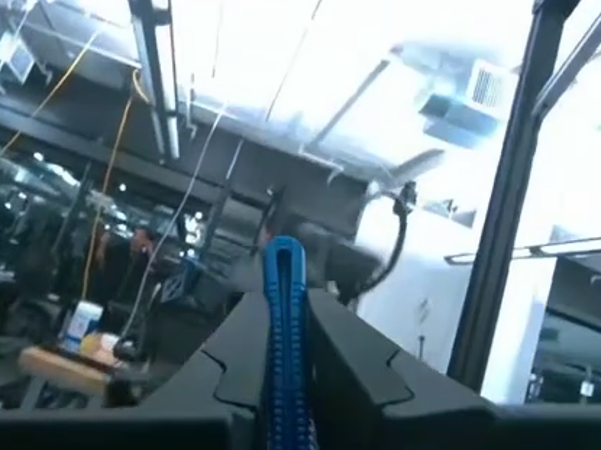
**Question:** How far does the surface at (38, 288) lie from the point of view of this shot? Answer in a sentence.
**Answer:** From the lens, the surface at (38, 288) is about 4.19 meters away.

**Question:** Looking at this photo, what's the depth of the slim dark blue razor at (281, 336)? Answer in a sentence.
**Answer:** In camera coordinates, the slim dark blue razor at (281, 336) has a depth of 0.09 meters.

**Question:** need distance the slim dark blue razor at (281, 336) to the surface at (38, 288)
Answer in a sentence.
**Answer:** The actual distance between the slim dark blue razor at (281, 336) and the surface at (38, 288) is close to 4.83 meters.

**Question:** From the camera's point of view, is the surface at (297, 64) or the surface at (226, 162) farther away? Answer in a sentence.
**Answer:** Looking at the surface at (226, 162) and the surface at (297, 64), the one further back is the surface at (226, 162).

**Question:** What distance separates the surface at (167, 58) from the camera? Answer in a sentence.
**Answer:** The camera is separated from the surface at (167, 58) by 2.60 meters.

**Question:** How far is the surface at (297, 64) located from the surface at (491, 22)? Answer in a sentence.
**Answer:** The segment joining the surface at (297, 64) and the surface at (491, 22) has a length of 1.34 meters.

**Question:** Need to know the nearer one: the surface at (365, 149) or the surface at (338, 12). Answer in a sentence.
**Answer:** Between the surface at (338, 12) and the surface at (365, 149), the nearer to the camera turns out to be the surface at (338, 12).

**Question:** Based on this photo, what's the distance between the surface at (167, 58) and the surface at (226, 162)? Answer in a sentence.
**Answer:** Between the surface at (167, 58) and the surface at (226, 162), the distance is 2.28 meters.

